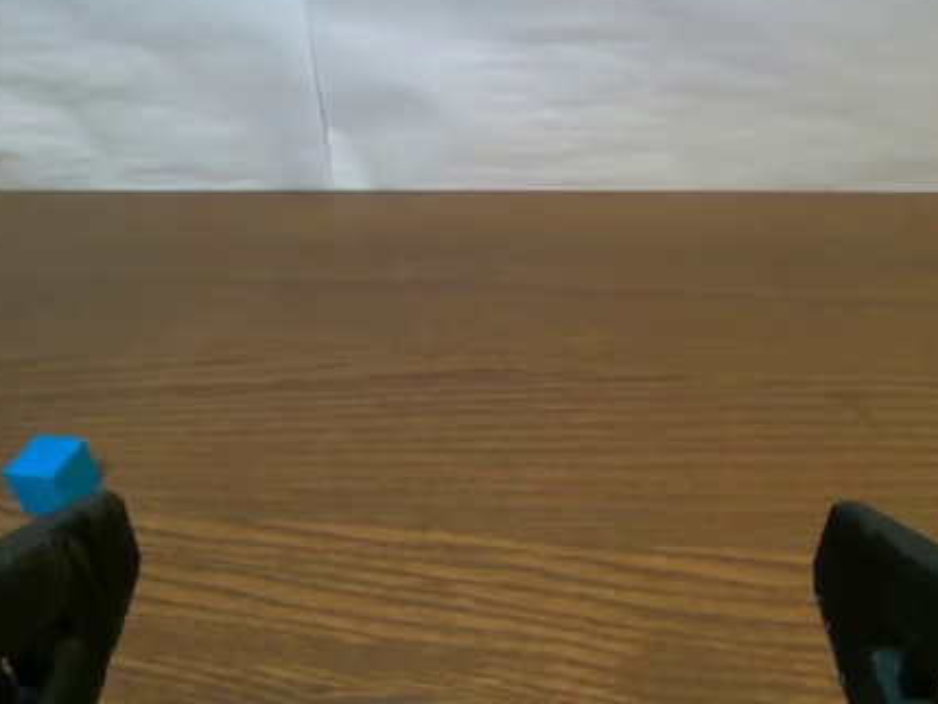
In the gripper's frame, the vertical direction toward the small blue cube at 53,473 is down.
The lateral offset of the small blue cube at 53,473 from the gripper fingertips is 19.9 centimeters to the left.
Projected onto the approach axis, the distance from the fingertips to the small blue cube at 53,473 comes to 18.1 centimeters.
